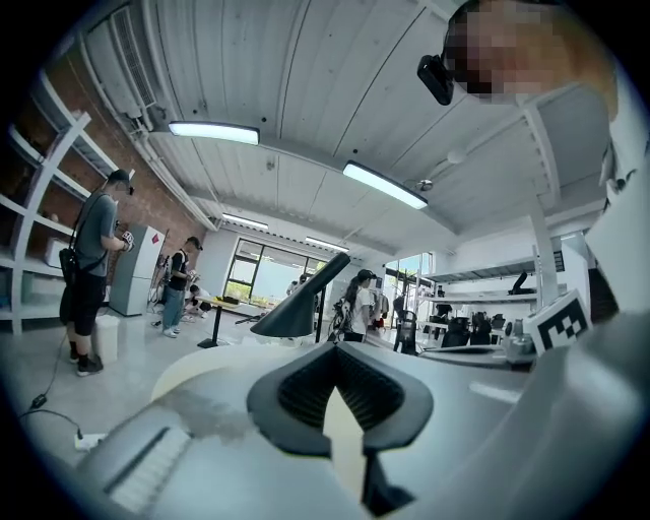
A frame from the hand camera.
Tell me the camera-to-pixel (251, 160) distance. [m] 1.77 metres
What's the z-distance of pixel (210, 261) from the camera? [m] 3.66 metres
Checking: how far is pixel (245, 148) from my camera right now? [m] 1.57 metres
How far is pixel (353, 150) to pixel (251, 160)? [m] 1.40 metres
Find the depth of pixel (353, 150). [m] 1.44 metres
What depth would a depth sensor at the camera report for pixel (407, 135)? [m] 1.11 metres
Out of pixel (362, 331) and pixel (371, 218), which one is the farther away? Pixel (371, 218)
